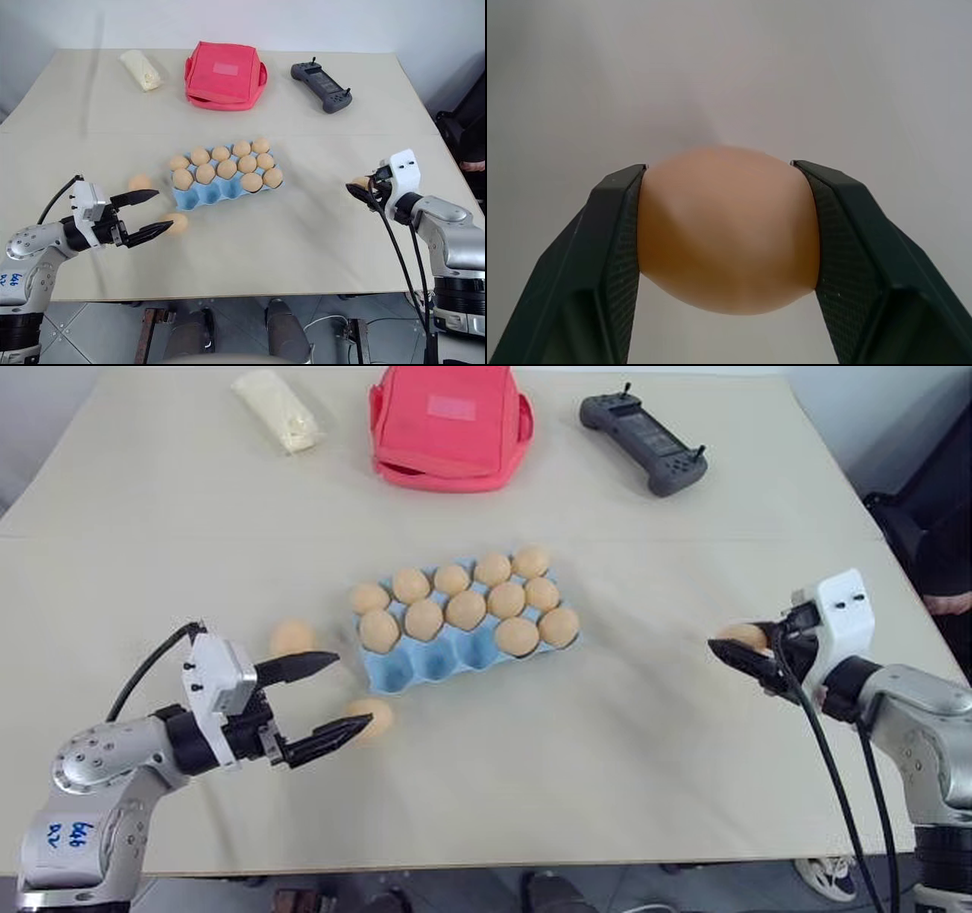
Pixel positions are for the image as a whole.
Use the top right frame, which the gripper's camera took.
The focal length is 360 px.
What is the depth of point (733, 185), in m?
0.081
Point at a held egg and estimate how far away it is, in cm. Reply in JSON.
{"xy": [727, 228], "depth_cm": 7.6}
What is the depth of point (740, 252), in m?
0.075
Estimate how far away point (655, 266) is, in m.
0.080
